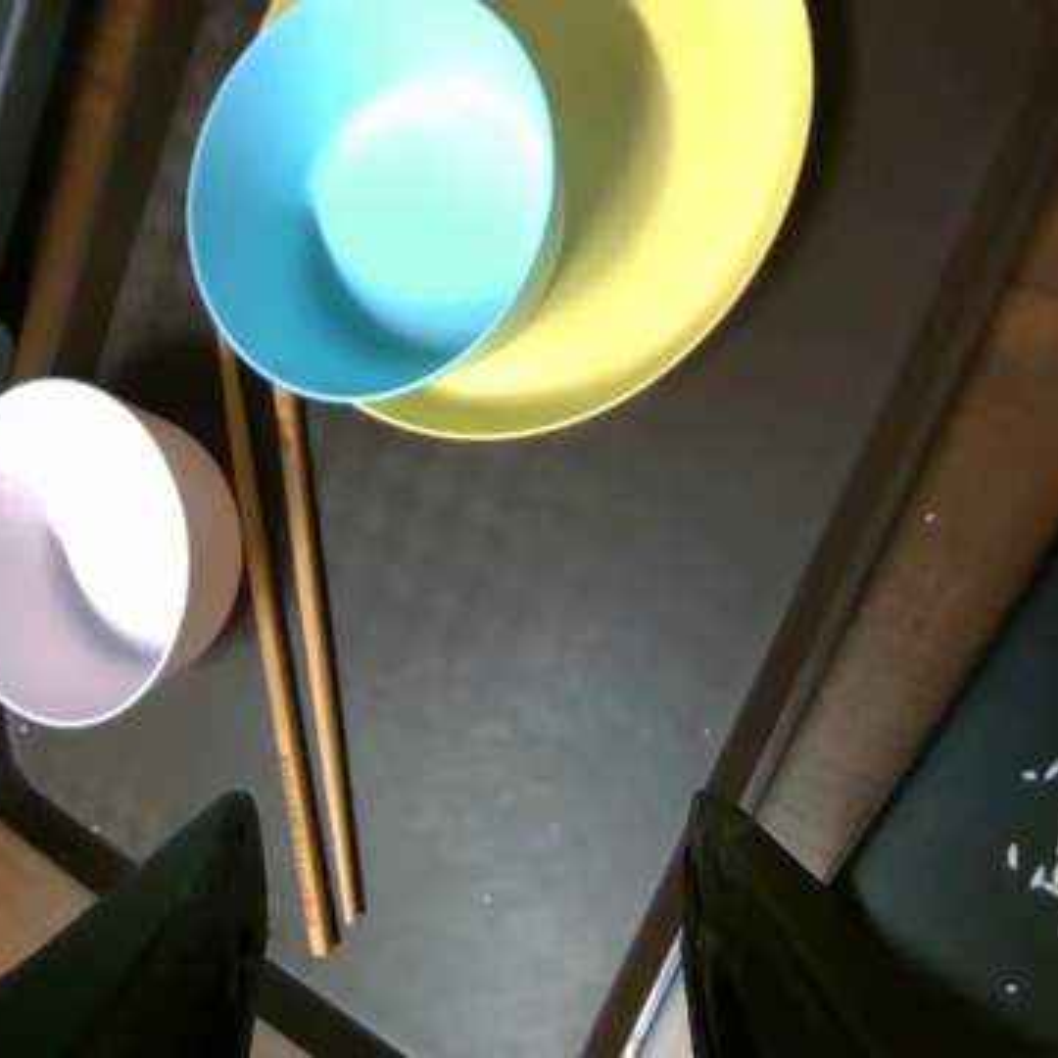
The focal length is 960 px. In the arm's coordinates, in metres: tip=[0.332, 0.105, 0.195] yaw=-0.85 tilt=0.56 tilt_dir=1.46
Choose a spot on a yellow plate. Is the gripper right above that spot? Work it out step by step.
Yellow plate: pixel (677, 74)
Going straight down, the gripper lands at: (734, 629)
Offset right in the image: about -0.017 m
Offset up in the image: about 0.163 m
Image right, in the arm's axes = (cos(yaw), sin(yaw)) = (cos(-0.85), sin(-0.85)) = (0.660, -0.751)
Image up, in the arm's axes = (-sin(yaw), cos(yaw)) = (0.751, 0.660)
Move = offset right * image right + offset up * image up = -0.017 * (0.660, -0.751) + 0.163 * (0.751, 0.660) = (0.111, 0.120) m
Target = tip + move = (0.332, 0.105) + (0.111, 0.120) = (0.443, 0.225) m
Distance to move = sqrt(0.111^2 + 0.120^2) = 0.163 m
Lined up (within 0.02 m)? 0.163 >= 0.02, so no
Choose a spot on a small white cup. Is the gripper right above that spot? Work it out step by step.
Small white cup: pixel (89, 533)
Going straight down, the gripper lands at: (734, 629)
Offset right in the image: about -0.245 m
Offset up in the image: about 0.025 m
Image right, in the arm's axes = (cos(yaw), sin(yaw)) = (cos(-0.85), sin(-0.85)) = (0.660, -0.751)
Image up, in the arm's axes = (-sin(yaw), cos(yaw)) = (0.751, 0.660)
Move = offset right * image right + offset up * image up = -0.245 * (0.660, -0.751) + 0.025 * (0.751, 0.660) = (-0.143, 0.200) m
Target = tip + move = (0.332, 0.105) + (-0.143, 0.200) = (0.189, 0.305) m
Distance to move = sqrt((-0.143)^2 + 0.200^2) = 0.246 m
Lined up (within 0.02 m)? 0.246 >= 0.02, so no
